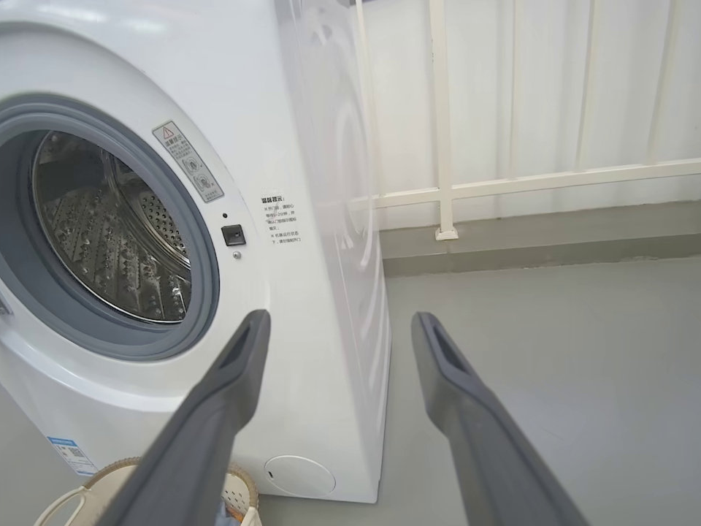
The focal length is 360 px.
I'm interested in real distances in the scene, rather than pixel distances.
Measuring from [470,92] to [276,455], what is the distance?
1.022m

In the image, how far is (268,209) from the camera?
1.039 feet

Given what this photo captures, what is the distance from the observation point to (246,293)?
0.386m

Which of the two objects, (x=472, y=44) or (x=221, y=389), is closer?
(x=221, y=389)

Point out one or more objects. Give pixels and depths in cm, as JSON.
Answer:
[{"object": "pale railing", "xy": [557, 176], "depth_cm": 106.4}]

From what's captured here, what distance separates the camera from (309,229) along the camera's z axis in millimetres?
320

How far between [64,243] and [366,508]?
606 millimetres

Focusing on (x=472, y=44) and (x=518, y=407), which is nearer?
(x=518, y=407)

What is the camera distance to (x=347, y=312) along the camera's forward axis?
1.315ft

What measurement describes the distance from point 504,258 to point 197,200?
996mm

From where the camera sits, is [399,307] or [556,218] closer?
[399,307]

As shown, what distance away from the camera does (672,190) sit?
3.716 feet

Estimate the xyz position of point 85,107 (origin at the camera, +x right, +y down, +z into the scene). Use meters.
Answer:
(-0.245, -0.144, 0.313)

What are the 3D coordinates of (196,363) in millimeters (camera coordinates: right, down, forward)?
(-199, 130, 451)

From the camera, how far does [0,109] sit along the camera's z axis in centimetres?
32.4

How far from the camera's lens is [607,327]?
0.821 m

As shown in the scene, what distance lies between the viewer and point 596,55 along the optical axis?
3.033 feet

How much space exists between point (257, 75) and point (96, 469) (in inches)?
27.93
